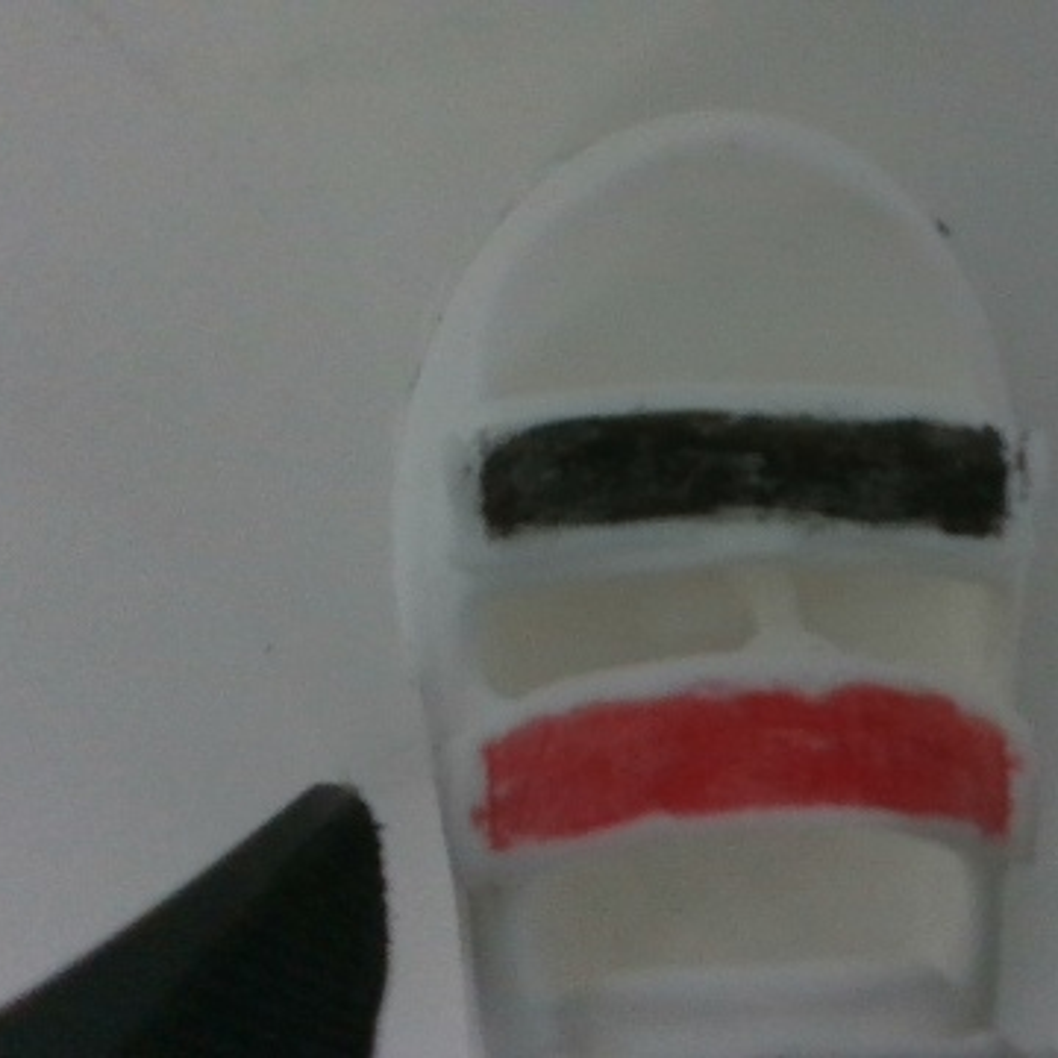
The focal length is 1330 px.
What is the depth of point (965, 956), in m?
0.15
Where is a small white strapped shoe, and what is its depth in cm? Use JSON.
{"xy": [721, 589], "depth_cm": 10.5}
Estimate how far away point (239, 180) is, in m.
0.13
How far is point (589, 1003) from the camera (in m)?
0.10
